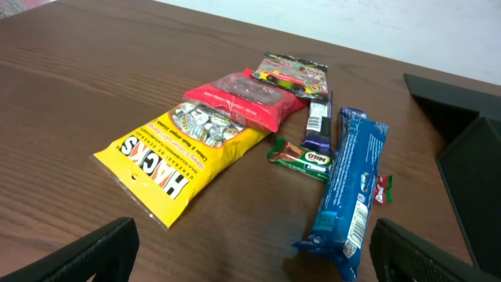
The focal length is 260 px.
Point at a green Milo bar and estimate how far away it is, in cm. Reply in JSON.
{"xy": [310, 163], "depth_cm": 28.2}
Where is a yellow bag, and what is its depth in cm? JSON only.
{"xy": [164, 160], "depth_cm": 24.7}
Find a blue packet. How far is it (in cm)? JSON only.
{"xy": [334, 240], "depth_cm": 20.0}
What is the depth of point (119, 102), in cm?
33.4
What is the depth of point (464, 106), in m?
0.452
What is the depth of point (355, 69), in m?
0.494
